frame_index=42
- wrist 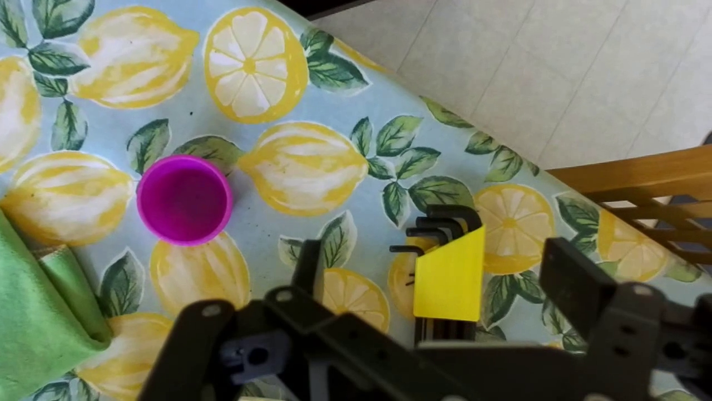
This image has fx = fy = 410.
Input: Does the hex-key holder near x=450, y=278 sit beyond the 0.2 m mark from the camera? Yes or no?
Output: Yes
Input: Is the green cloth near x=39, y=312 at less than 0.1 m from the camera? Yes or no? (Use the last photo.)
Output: No
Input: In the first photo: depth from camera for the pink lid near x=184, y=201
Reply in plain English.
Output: 0.282 m or so.
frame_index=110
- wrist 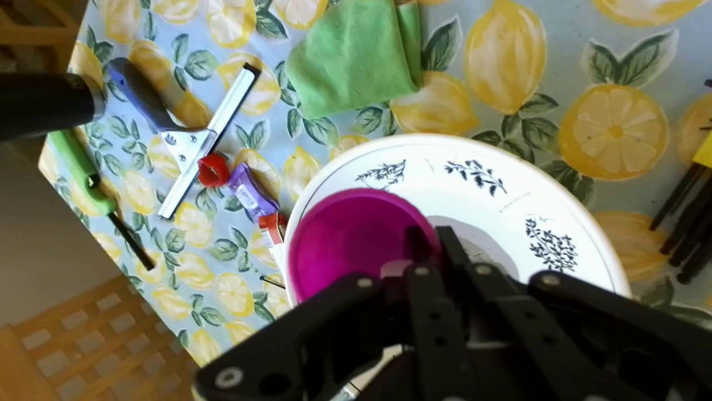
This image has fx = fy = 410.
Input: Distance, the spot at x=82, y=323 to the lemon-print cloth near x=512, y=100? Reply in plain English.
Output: Roughly 0.950 m in a straight line.
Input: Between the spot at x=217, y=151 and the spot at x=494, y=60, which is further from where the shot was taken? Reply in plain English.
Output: The spot at x=217, y=151 lies farther out.
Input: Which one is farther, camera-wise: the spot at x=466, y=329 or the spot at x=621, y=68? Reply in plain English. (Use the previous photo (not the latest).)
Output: I'd go with the spot at x=621, y=68.
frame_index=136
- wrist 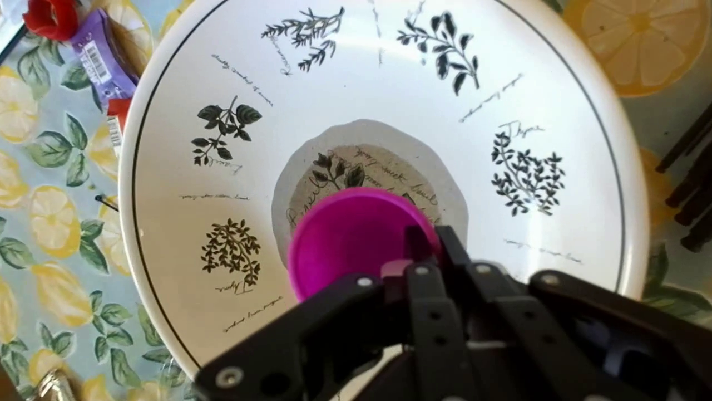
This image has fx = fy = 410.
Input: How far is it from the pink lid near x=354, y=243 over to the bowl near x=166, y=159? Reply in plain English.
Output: About 0.187 m, straight-line.
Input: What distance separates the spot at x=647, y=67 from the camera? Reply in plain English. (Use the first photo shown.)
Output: Maybe 1.158 m.
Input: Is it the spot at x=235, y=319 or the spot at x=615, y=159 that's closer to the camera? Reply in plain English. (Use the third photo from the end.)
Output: I'd say the spot at x=235, y=319.
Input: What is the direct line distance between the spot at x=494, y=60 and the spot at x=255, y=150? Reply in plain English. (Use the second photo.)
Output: About 0.294 m.
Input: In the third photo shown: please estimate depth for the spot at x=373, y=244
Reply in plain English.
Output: 0.184 m.
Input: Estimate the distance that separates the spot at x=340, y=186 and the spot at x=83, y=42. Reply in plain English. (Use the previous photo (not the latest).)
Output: Estimated: 0.467 m.
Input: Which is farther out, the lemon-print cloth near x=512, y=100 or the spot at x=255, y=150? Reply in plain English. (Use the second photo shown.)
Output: My answer is the spot at x=255, y=150.
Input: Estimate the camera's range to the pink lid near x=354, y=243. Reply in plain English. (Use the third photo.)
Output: I'd estimate 0.184 m.
